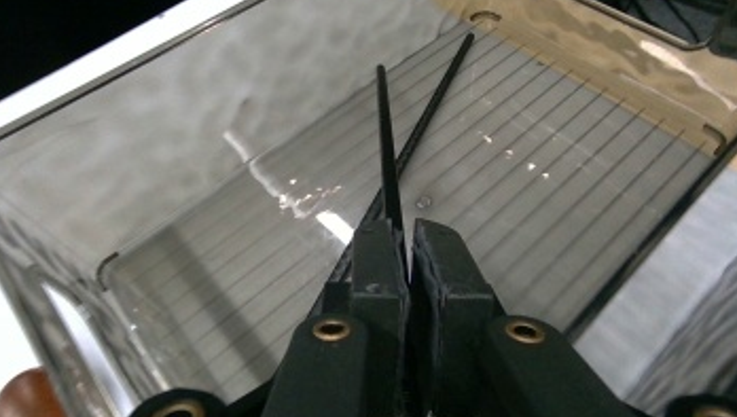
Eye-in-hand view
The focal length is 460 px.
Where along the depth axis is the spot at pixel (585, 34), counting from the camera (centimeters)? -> 24.1 cm
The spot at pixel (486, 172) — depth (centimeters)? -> 21.5 cm
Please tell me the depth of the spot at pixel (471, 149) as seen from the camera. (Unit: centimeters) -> 22.3 cm
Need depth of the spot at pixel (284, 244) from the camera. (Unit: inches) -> 7.9 in
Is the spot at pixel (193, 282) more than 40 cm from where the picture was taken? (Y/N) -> N
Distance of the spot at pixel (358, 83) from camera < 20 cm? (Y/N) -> N
